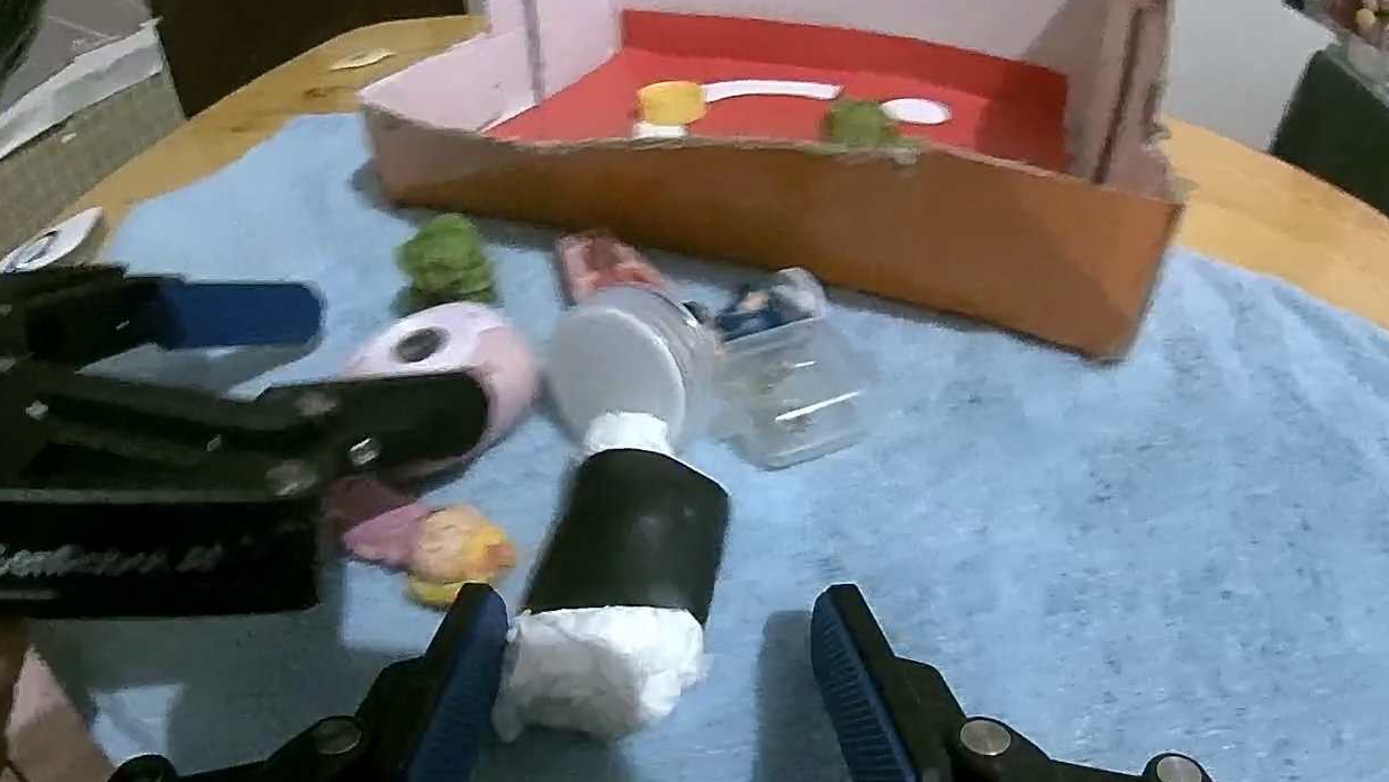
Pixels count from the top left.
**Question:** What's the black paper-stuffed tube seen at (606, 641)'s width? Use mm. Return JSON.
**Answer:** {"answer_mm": 31}

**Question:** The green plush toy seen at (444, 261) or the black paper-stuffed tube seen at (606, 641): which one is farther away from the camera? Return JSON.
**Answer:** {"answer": "green plush toy"}

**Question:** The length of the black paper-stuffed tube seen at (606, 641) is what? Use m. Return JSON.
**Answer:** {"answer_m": 0.051}

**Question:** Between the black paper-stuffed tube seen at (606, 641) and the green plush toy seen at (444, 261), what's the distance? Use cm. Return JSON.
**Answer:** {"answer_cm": 12.0}

